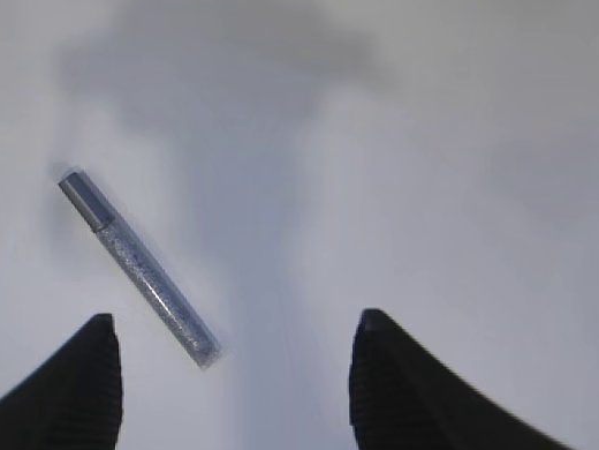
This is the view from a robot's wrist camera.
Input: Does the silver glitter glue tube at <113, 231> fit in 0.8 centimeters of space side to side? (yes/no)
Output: No
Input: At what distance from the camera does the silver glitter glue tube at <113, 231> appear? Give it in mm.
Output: 301 millimeters
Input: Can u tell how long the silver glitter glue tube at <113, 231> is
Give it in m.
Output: 0.130 meters
